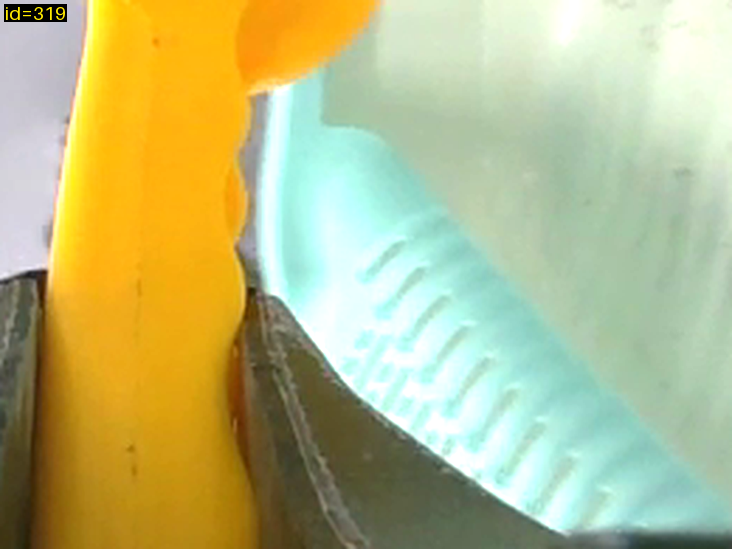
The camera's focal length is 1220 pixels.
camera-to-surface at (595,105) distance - 44.0 centimetres.
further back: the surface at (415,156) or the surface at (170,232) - The surface at (415,156).
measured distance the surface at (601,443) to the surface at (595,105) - 15.4 centimetres.
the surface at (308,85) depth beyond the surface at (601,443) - 6.1 centimetres.
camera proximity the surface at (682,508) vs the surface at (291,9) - The surface at (291,9).
